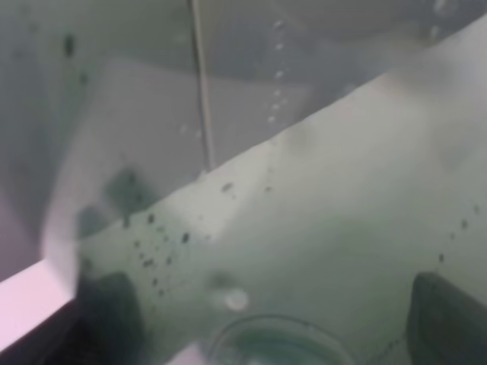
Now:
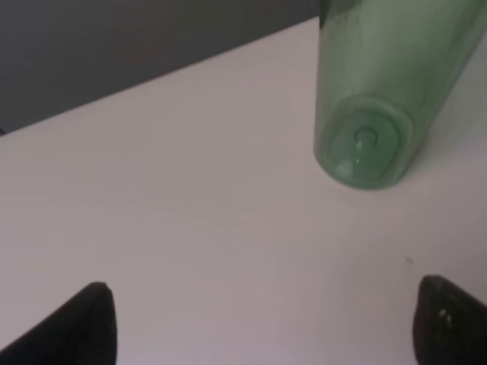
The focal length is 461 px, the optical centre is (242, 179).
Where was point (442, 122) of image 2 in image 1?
[393, 335]
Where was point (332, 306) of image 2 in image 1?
out of view
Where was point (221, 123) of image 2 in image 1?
out of view
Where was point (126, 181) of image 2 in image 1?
out of view
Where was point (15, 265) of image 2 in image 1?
out of view
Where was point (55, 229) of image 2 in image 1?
out of view
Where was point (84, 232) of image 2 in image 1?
out of view
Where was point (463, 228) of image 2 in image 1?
out of view
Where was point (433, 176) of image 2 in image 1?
out of view
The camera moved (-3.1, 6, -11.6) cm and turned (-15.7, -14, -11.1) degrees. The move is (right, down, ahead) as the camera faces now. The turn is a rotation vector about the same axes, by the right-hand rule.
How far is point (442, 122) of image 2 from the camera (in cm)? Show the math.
Match in image 1: (393, 335)
Lens distortion: small
Without the rotation = (393, 335) rotated by (15.7, 14, 11.1) degrees = (492, 250)
Disparity in y = 250 - 122 = 128 px
Pixels from centre = 250 - 179 = 71 px
Depth = (focal length * move down - pixels from centre * move ahead) / disparity = (461 * 6 - 71 * (-11.6)) / 128 = (2766 - (-823.6)) / 128 = 3589.6 / 128 = 28.0 cm
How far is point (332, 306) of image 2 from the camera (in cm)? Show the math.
Match in image 1: out of view, so can't triangulate
Depth by eye ≈ 24.1 cm
